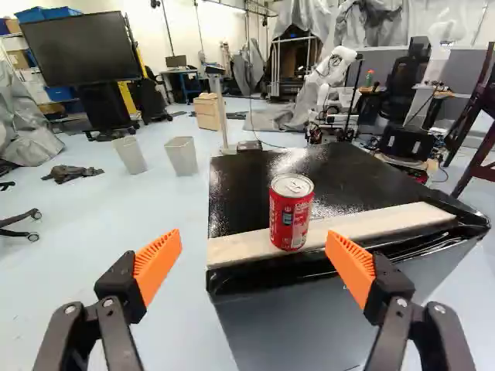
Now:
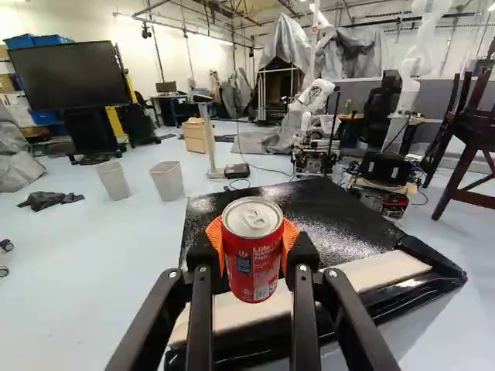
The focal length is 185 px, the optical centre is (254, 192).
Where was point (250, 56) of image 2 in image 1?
[264, 24]
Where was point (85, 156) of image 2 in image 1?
[101, 133]
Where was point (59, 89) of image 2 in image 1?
[72, 63]
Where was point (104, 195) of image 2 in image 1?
[122, 170]
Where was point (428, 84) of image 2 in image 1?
[458, 54]
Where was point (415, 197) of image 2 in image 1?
[436, 174]
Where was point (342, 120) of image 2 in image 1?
[362, 93]
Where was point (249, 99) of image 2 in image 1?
[261, 73]
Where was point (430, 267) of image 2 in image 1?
[454, 216]
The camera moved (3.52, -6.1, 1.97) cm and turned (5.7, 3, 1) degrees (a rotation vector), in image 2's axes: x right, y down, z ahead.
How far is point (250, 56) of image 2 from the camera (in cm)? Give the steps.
In image 1: (264, 24)
Lens distortion: small
Without the rotation = (264, 24) rotated by (-5.7, -3, -1) degrees = (251, 55)
Shift in x = 251 − 250 = 1 px, too small to triangulate
Depth by eye ≈ 762.0 cm
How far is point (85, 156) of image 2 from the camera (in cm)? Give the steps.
In image 1: (101, 133)
Lens distortion: small
Without the rotation = (101, 133) rotated by (-5.7, -3, -1) degrees = (87, 153)
Shift in y = 153 − 156 = -3 px, too small to triangulate
Depth by eye ≈ 361.8 cm
